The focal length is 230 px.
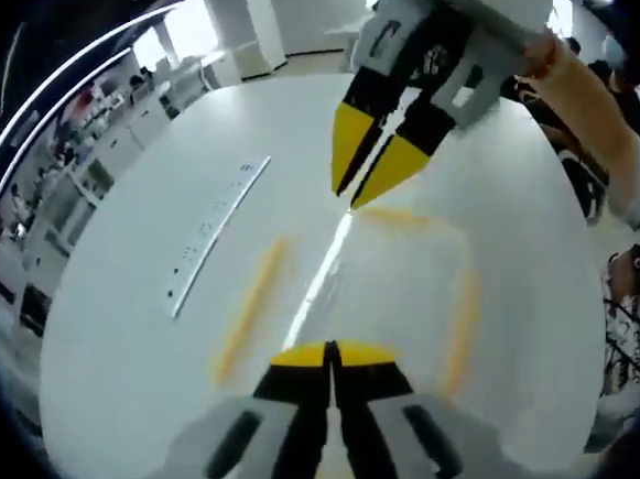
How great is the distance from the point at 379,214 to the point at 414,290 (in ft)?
0.328

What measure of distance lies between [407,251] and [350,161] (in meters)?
0.153

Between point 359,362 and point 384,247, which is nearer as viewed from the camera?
point 359,362

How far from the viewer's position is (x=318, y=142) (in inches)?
14.53

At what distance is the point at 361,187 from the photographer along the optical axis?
0.385 ft

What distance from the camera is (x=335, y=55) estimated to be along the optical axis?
11.132 feet

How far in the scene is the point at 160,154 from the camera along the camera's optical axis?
1.705 ft

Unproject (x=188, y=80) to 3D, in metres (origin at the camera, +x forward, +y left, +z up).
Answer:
(1.724, 1.400, 1.641)

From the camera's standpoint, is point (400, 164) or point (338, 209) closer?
point (400, 164)

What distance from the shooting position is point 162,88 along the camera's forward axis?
177.5 centimetres

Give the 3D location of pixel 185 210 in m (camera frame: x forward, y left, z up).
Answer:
(0.342, 0.226, 0.046)

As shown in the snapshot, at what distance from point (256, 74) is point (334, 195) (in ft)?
14.079

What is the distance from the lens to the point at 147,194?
413 millimetres

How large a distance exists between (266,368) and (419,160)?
8.27 inches

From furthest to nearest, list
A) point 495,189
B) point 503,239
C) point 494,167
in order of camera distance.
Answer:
point 494,167
point 495,189
point 503,239

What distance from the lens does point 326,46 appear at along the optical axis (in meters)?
3.482

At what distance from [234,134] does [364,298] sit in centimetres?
44.2

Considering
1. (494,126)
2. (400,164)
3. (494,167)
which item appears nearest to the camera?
(400,164)

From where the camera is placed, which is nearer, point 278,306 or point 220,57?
point 278,306

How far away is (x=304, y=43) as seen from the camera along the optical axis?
11.339 feet

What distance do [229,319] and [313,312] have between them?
0.304ft

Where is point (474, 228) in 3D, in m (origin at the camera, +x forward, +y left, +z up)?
(0.229, -0.180, 0.012)

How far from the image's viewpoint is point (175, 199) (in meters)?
0.368
